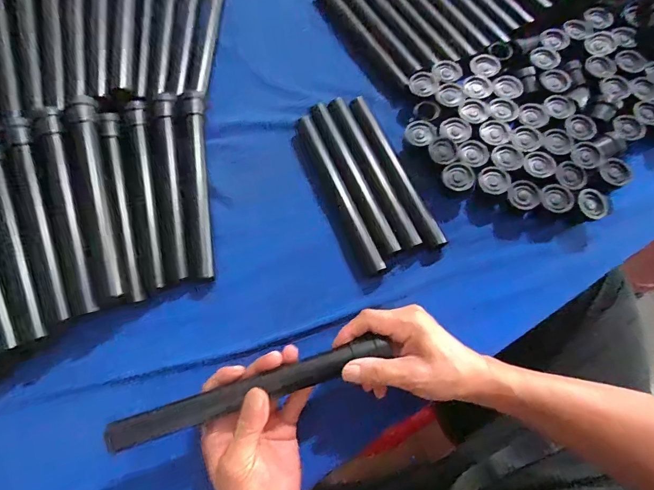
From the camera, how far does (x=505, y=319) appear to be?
441 millimetres

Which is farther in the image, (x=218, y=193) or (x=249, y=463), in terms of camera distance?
(x=218, y=193)

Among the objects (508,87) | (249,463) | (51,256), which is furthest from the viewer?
(508,87)

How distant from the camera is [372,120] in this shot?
491mm

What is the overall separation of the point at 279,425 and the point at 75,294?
0.809ft

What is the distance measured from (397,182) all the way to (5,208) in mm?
431

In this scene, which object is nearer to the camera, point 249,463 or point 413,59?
point 249,463

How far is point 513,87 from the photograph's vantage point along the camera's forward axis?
470mm

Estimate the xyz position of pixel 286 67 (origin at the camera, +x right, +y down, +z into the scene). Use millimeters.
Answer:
(-55, -245, 541)

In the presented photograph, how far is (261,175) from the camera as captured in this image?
495 millimetres

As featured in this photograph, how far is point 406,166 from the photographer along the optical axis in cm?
46.3

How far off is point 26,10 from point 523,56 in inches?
25.67

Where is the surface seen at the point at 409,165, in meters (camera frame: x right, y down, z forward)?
(0.099, -0.095, 0.463)

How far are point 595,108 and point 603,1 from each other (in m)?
0.16

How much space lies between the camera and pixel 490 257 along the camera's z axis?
448 mm

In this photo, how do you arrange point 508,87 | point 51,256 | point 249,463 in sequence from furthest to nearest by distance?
point 508,87, point 51,256, point 249,463

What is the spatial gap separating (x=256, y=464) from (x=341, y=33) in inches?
20.84

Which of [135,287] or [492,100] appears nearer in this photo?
[135,287]

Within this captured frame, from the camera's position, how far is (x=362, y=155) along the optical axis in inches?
18.59

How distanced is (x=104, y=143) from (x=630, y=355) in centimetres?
71.8

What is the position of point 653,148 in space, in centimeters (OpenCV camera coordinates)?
(39.7, -11.8, 45.6)

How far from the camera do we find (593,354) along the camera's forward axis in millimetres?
519

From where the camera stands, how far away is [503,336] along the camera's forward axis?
1.438ft
